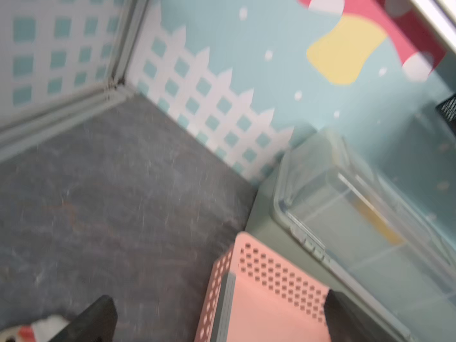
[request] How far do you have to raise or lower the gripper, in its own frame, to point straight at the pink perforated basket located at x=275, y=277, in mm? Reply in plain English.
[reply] The up/down move of the end effector in its own frame that lines it up with the pink perforated basket located at x=275, y=277 is 183 millimeters down.
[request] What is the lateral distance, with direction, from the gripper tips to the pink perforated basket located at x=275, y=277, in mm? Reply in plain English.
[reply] Relative to the jaws, the side-to-side position of the pink perforated basket located at x=275, y=277 is 88 millimeters right.
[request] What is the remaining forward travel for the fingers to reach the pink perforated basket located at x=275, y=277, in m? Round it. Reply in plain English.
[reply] The remaining forward travel before the fingers are even with the pink perforated basket located at x=275, y=277 is 0.18 meters.
